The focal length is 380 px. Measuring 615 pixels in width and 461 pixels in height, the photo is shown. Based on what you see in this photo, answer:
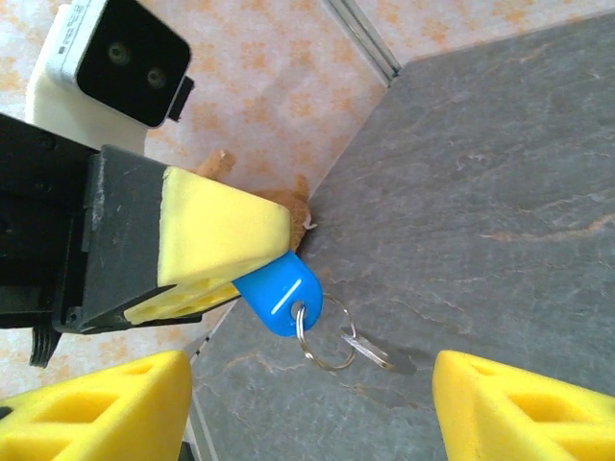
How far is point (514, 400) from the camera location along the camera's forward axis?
0.071 meters

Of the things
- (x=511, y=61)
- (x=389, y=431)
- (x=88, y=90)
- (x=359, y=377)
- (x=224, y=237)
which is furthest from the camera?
(x=511, y=61)

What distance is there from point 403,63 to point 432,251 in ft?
1.642

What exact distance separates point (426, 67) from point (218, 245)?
0.673 m

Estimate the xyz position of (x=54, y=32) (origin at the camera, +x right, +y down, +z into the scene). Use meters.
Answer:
(-0.099, -0.075, 0.143)

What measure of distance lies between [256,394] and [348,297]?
17.6 centimetres

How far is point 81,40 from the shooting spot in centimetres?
13.5

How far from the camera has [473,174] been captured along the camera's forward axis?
0.441m

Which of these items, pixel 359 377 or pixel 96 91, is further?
pixel 359 377

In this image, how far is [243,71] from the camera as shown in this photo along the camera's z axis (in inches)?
26.32

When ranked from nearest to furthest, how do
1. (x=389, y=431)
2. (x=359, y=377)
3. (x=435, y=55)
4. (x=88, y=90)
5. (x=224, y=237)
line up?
(x=224, y=237), (x=88, y=90), (x=389, y=431), (x=359, y=377), (x=435, y=55)

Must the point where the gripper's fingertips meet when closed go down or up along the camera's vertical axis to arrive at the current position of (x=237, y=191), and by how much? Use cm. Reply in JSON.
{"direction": "up", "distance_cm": 4.6}

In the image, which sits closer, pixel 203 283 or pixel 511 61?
pixel 203 283

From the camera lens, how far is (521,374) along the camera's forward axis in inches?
3.01

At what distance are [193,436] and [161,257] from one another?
0.520m

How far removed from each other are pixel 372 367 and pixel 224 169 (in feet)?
1.078

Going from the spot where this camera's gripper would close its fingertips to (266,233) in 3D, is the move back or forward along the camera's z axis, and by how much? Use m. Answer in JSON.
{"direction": "forward", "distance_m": 0.018}

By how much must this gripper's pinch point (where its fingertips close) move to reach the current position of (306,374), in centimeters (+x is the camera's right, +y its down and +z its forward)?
(-0.7, 13.9, 35.2)

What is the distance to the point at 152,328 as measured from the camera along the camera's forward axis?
0.693 meters

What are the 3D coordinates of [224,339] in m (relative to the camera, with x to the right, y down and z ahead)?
(-0.143, 0.185, 0.618)

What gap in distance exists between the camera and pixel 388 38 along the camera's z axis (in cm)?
73.1

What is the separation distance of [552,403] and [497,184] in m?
0.380

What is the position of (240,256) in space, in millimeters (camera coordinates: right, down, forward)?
(-20, 9, 109)

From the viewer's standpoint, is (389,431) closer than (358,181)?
Yes

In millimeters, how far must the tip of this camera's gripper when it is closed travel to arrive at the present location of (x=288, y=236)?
39

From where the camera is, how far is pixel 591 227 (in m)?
0.313

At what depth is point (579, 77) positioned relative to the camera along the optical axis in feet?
1.353
